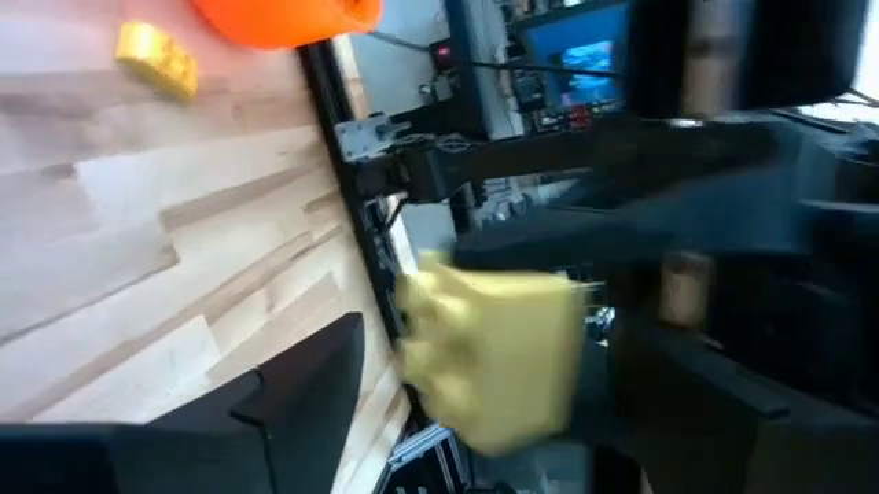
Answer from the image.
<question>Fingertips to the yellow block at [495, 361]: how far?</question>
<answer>Estimated at 2.9 centimeters.</answer>
